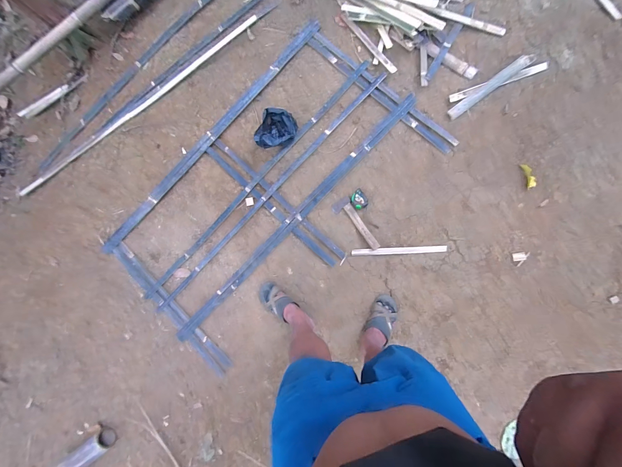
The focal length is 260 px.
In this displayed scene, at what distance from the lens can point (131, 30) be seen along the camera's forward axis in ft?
4.344

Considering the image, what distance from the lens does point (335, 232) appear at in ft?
3.910

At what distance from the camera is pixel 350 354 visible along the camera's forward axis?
116.0cm

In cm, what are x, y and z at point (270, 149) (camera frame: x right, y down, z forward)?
(-19.3, -39.8, 125.3)

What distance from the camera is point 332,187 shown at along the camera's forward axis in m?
1.210

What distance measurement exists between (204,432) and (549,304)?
5.297ft

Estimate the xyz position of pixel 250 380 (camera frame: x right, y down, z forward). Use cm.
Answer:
(-28.1, 68.4, 123.2)

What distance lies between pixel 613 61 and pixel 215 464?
2.427 meters

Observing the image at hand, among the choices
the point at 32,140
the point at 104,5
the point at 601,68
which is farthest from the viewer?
the point at 32,140

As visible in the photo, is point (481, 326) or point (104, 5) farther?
point (104, 5)

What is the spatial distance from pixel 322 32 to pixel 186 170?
3.057 feet

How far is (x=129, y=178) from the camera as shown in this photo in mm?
1336

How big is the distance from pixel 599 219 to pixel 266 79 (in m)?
1.530

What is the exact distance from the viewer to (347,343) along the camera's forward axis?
1162mm

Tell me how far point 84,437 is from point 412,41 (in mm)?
2444

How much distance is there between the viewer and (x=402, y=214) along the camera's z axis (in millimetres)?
1158

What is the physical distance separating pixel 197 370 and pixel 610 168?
1.980 meters

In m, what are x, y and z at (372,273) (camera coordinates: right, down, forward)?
(0.273, 0.178, 1.171)

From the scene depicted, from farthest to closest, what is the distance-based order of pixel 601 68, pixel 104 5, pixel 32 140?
pixel 32 140 > pixel 104 5 > pixel 601 68

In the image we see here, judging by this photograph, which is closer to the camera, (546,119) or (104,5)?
(546,119)

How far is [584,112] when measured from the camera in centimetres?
108.0

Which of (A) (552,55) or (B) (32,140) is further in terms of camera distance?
(B) (32,140)

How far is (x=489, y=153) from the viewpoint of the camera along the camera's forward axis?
1127 mm
